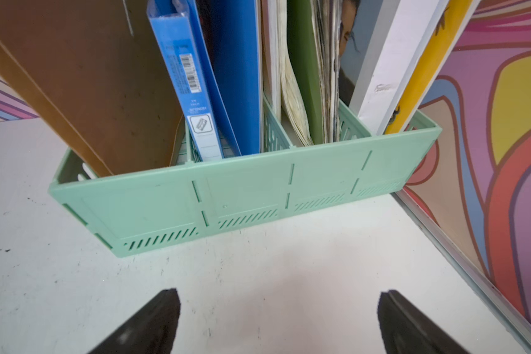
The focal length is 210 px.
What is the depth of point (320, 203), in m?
0.23
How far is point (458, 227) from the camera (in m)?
0.28
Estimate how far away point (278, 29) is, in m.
0.16
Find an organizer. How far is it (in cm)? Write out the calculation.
Position in the image: (240, 198)
Endpoints: (64, 207), (413, 172)
Span in pixels = √((413 - 64)² + (207 - 172)²) = 351 px
Real span ≈ 32.4 cm
Distance from the camera = focal length · real span / span in pixels = 210 · 32.4 / 351 = 19.4 cm
